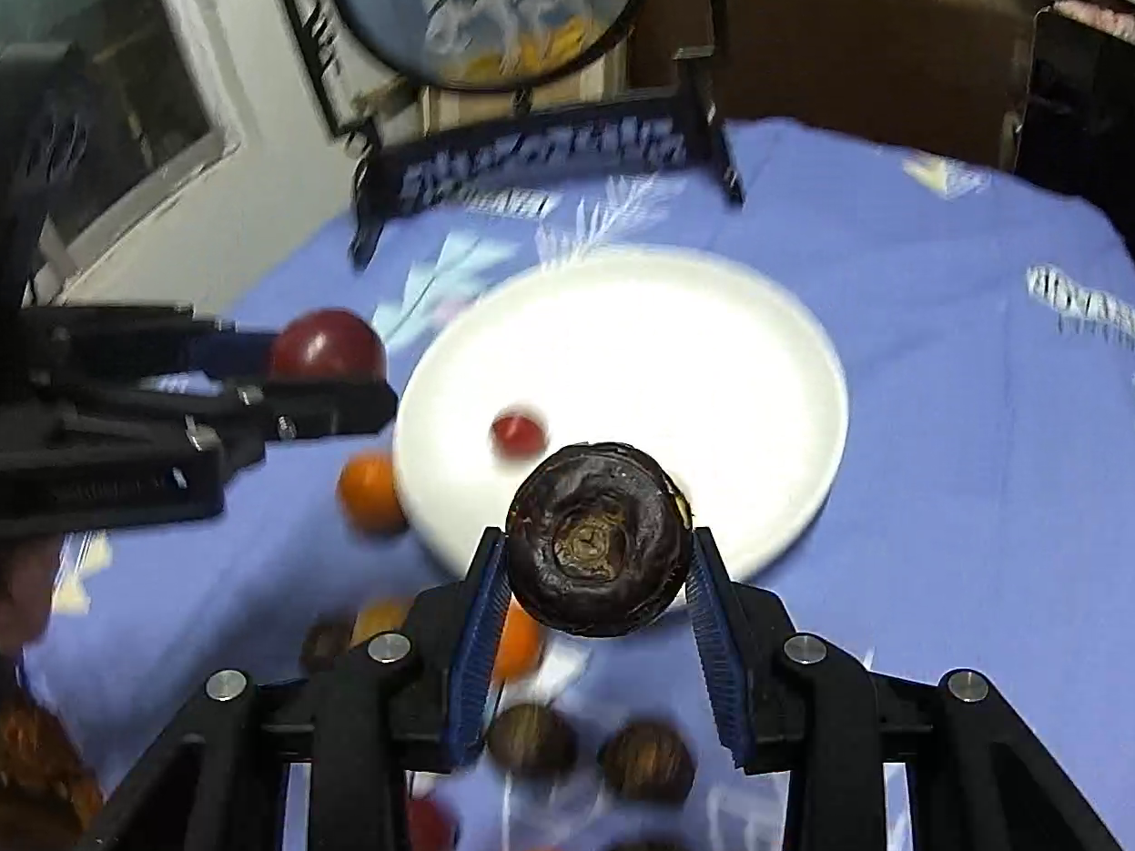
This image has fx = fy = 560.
(1) If the small orange at (366, 481) were slid straight up to the top edge of the photo, would it still be in the left half?
Solution: yes
(2) If you traced a finger across the picture starting from its left side, would it hit the dark brown round fruit at (598, 527) after the small orange at (366, 481)?
Solution: yes
(3) If the dark brown round fruit at (598, 527) and the small orange at (366, 481) were towed in a line straight toward the camera, would the small orange at (366, 481) be in front?
Solution: no
(4) If pixel size alone were used to judge real size, would that method underestimate or overestimate the small orange at (366, 481) relative to the dark brown round fruit at (598, 527)?
Solution: underestimate
